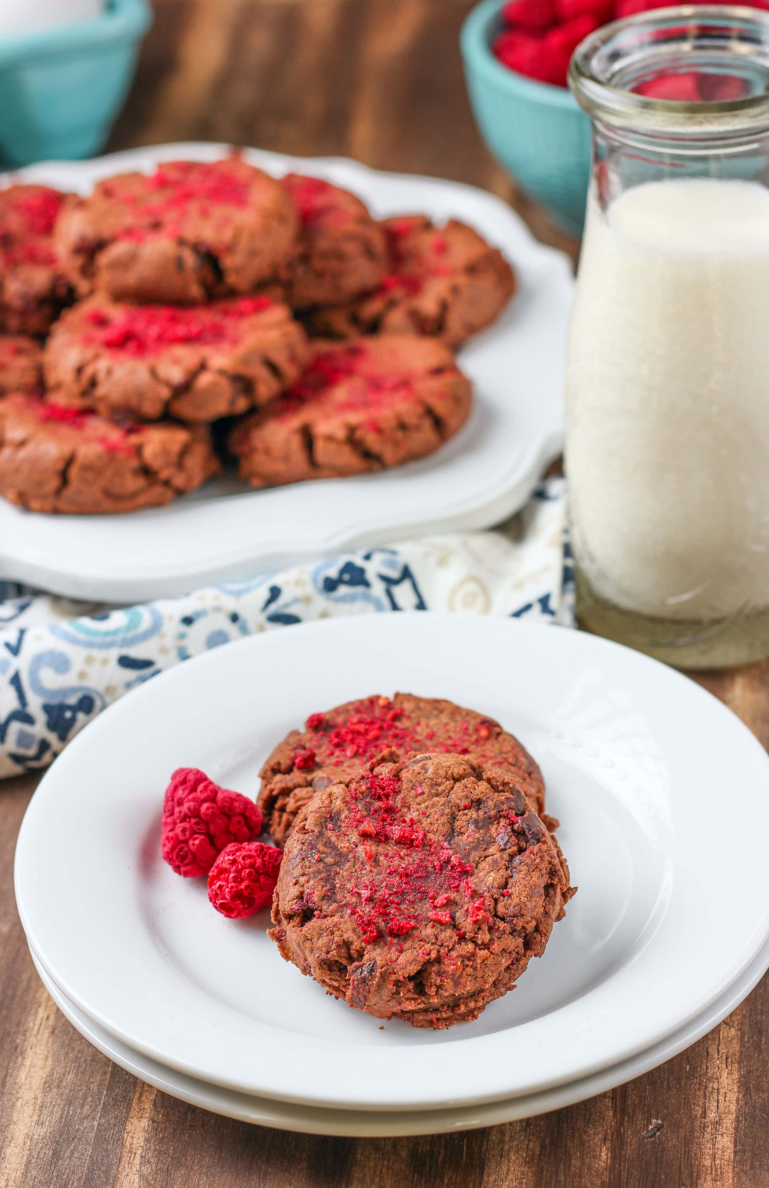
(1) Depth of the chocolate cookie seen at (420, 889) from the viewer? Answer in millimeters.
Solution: ~382 millimeters.
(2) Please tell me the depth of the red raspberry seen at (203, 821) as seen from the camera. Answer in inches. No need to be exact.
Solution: ~16 inches.
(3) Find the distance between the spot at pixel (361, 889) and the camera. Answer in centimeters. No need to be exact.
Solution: ~38 centimeters.
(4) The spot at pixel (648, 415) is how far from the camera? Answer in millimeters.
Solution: ~464 millimeters.
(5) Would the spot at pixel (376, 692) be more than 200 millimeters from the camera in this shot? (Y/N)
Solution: Y.
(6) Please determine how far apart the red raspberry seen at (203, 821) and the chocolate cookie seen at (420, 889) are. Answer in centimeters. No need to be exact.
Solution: ~6 centimeters.
